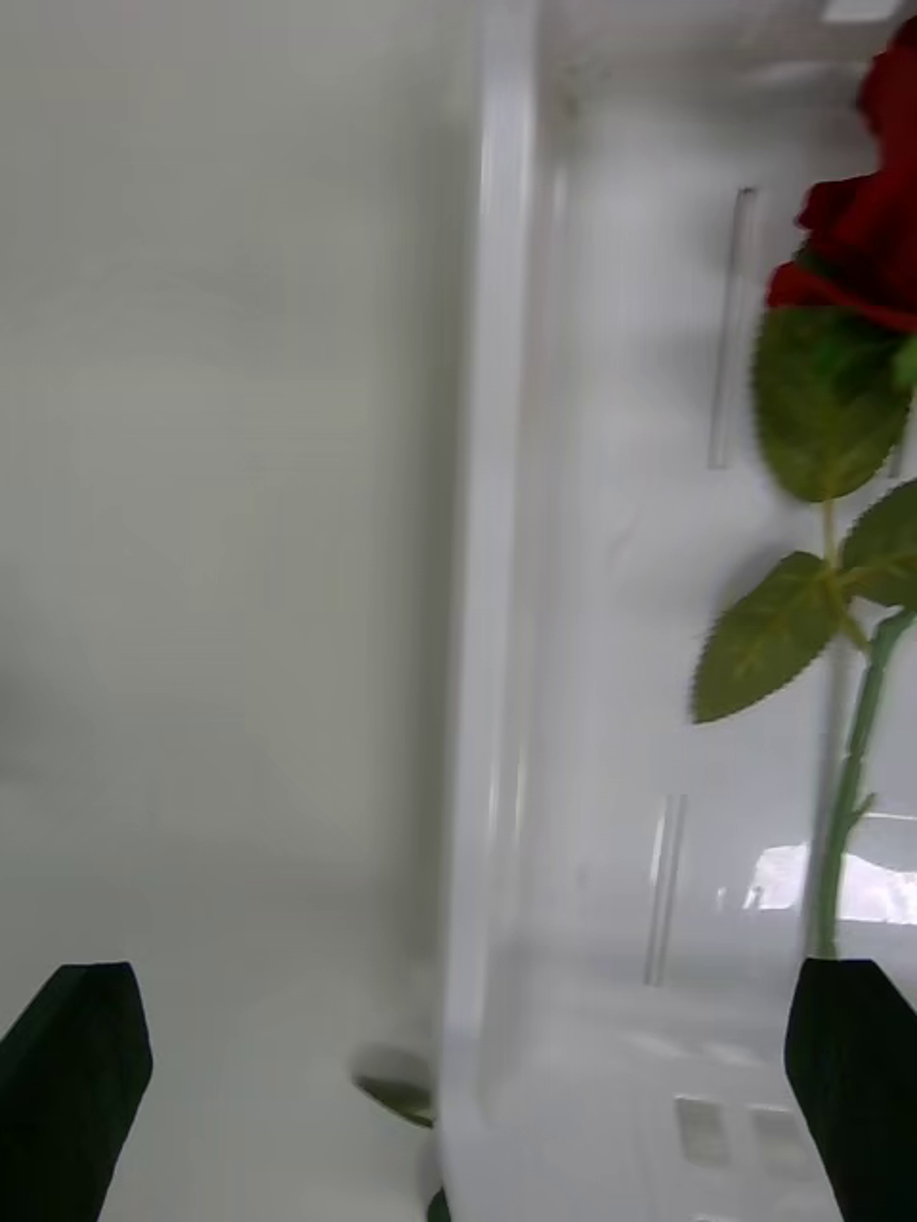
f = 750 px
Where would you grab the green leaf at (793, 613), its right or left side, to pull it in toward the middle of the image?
left
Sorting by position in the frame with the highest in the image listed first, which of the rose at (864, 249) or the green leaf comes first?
the rose
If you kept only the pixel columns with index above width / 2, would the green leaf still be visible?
yes
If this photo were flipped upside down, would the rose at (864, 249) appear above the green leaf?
no
